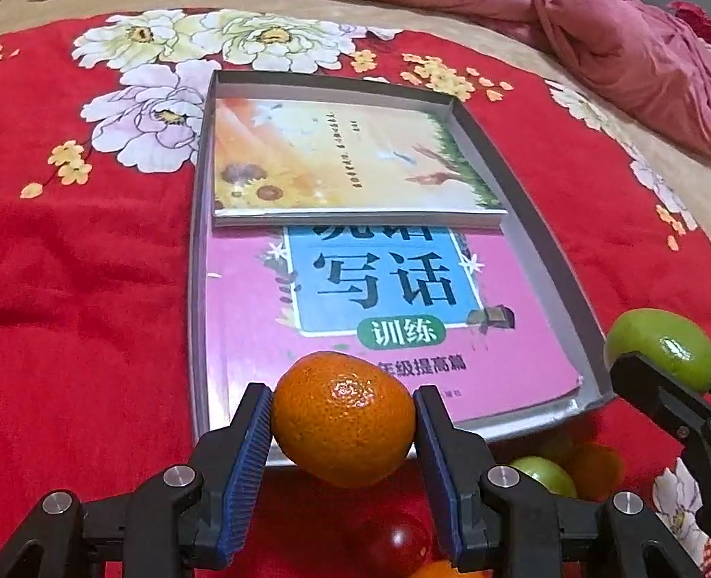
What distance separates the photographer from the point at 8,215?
0.641 feet

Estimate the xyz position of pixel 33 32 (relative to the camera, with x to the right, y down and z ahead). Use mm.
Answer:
(-381, -306, 322)

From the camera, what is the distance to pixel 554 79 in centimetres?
57.3

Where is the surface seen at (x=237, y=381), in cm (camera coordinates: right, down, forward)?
(-5.5, 4.4, 19.0)

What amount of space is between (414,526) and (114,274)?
0.20 m

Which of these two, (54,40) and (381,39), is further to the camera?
(381,39)

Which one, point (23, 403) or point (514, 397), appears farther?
point (514, 397)

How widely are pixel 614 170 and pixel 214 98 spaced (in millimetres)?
416

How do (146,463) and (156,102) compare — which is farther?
(156,102)

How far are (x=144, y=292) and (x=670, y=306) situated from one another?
0.41m

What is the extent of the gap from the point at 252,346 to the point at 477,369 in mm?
122

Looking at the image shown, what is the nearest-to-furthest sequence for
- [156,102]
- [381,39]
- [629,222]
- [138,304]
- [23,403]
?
[23,403] < [138,304] < [156,102] < [629,222] < [381,39]

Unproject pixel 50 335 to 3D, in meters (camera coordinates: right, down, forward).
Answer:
(-0.163, 0.026, 0.183)

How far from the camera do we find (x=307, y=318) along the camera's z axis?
0.722 feet

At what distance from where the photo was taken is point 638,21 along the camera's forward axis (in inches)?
18.80

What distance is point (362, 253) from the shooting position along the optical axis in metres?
0.26

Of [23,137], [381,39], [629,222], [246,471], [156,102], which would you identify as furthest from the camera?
[381,39]

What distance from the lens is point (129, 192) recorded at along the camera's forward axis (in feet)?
0.77

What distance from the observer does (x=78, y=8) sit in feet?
1.36

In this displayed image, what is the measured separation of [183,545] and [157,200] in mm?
222

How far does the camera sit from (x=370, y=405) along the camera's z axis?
104 mm

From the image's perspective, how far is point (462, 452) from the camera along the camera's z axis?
88 millimetres

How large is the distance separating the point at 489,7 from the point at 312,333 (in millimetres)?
743
